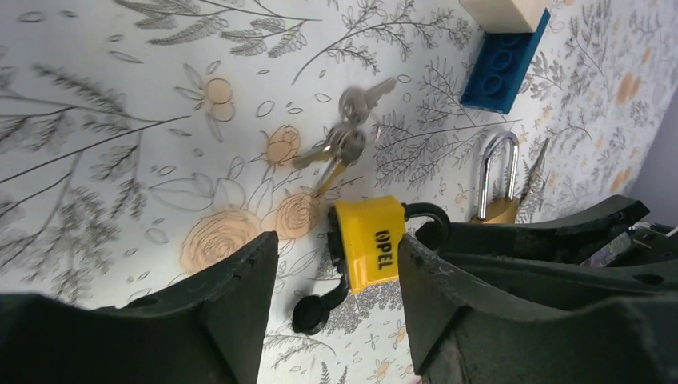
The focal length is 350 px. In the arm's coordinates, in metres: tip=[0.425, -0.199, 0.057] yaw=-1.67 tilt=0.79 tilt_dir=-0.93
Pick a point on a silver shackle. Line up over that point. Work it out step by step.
Silver shackle: at (507, 135)
Going straight down, the gripper lands at: (290, 209)
Gap right in the picture ≈ 0.197 m
Gap up in the picture ≈ 0.016 m
Picture right, in the arm's axes = (cos(yaw), sin(yaw)) = (cos(-1.67), sin(-1.67)) = (-0.099, -0.995)
Picture up, in the arm's axes = (-sin(yaw), cos(yaw)) = (0.995, -0.099)
Move = gap right * picture right + gap up * picture up = 0.197 * (-0.099, -0.995) + 0.016 * (0.995, -0.099) = (-0.004, -0.198) m
New position = tip + move = (0.425, -0.199) + (-0.004, -0.198) = (0.421, -0.397) m
Distance to move = sqrt((-0.004)^2 + (-0.198)^2) = 0.198 m
Lined up before the move (within 0.02 m)? 0.198 >= 0.02, so no
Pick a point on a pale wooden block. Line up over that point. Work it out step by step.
Pale wooden block: at (504, 16)
Going straight down, the gripper lands at: (290, 209)
Gap right in the picture ≈ 0.133 m
Gap up in the picture ≈ 0.097 m
Picture right, in the arm's axes = (cos(yaw), sin(yaw)) = (cos(-1.67), sin(-1.67)) = (-0.099, -0.995)
Picture up, in the arm's axes = (-sin(yaw), cos(yaw)) = (0.995, -0.099)
Move = gap right * picture right + gap up * picture up = 0.133 * (-0.099, -0.995) + 0.097 * (0.995, -0.099) = (0.083, -0.142) m
New position = tip + move = (0.425, -0.199) + (0.083, -0.142) = (0.508, -0.341) m
Distance to move = sqrt(0.083^2 + (-0.142)^2) = 0.164 m
Lined up before the move (within 0.02 m)? 0.164 >= 0.02, so no
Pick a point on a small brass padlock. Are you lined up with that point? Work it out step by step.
Small brass padlock: at (495, 214)
Going straight down, the gripper lands at: (290, 209)
Gap right in the picture ≈ 0.189 m
Gap up in the picture ≈ -0.051 m
Picture right, in the arm's axes = (cos(yaw), sin(yaw)) = (cos(-1.67), sin(-1.67)) = (-0.099, -0.995)
Picture up, in the arm's axes = (-sin(yaw), cos(yaw)) = (0.995, -0.099)
Move = gap right * picture right + gap up * picture up = 0.189 * (-0.099, -0.995) + (-0.051) * (0.995, -0.099) = (-0.069, -0.183) m
New position = tip + move = (0.425, -0.199) + (-0.069, -0.183) = (0.356, -0.382) m
Distance to move = sqrt((-0.069)^2 + (-0.183)^2) = 0.196 m
Lined up (within 0.02 m)? 0.196 >= 0.02, so no
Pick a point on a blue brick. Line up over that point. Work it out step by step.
Blue brick: at (509, 48)
Going straight down, the gripper lands at: (290, 209)
Gap right in the picture ≈ 0.148 m
Gap up in the picture ≈ 0.079 m
Picture right, in the arm's axes = (cos(yaw), sin(yaw)) = (cos(-1.67), sin(-1.67)) = (-0.099, -0.995)
Picture up, in the arm's axes = (-sin(yaw), cos(yaw)) = (0.995, -0.099)
Move = gap right * picture right + gap up * picture up = 0.148 * (-0.099, -0.995) + 0.079 * (0.995, -0.099) = (0.064, -0.155) m
New position = tip + move = (0.425, -0.199) + (0.064, -0.155) = (0.489, -0.354) m
Distance to move = sqrt(0.064^2 + (-0.155)^2) = 0.168 m
Lined up before the move (within 0.02 m)? 0.168 >= 0.02, so no
